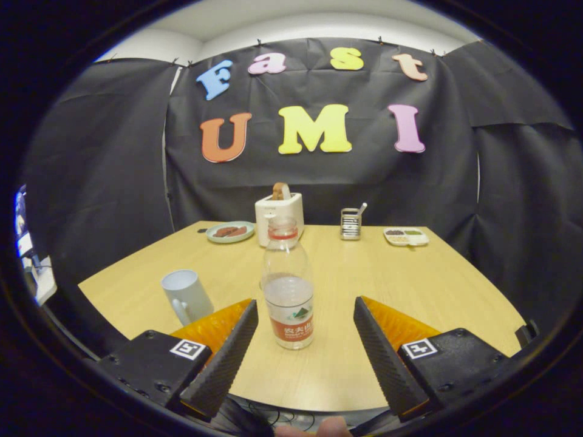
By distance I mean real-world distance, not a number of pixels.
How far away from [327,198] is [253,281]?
0.59 metres

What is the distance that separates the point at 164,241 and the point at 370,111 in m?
1.22

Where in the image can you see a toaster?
(279, 217)

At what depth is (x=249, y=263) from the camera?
55.8cm

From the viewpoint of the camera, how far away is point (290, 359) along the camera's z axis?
0.799ft

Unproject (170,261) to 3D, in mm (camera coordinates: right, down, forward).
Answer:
(-432, 170, 599)

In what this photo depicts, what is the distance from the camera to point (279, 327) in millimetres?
239

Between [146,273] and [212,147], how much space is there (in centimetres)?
87.1

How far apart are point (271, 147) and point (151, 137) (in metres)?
0.89

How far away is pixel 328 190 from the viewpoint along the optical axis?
0.90 m

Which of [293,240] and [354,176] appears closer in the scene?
[293,240]

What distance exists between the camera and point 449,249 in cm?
47.1

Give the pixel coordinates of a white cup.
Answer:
[186, 295]

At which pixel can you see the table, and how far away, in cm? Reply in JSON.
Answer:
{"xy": [427, 285], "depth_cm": 35.7}

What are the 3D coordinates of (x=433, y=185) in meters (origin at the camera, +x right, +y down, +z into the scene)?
(0.666, -0.190, 0.758)

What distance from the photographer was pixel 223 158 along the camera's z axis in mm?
1041

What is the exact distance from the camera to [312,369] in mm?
218

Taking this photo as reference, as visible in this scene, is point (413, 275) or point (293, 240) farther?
point (413, 275)

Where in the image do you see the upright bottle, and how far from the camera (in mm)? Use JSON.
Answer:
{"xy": [288, 285], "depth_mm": 215}

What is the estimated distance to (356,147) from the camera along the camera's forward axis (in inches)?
32.78

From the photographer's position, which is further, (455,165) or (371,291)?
(455,165)
